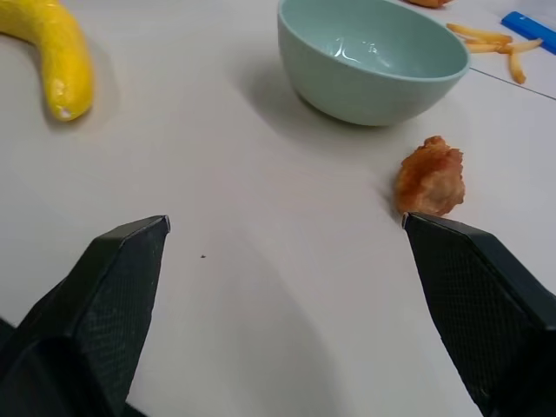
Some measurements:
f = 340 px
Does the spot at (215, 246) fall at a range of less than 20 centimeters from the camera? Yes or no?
yes
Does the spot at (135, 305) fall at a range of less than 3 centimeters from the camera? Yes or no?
no
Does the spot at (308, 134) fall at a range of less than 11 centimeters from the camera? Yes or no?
no
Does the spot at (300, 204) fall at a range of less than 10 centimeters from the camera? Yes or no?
no
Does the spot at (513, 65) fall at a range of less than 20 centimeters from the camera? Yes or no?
no
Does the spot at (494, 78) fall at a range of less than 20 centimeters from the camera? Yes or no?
no
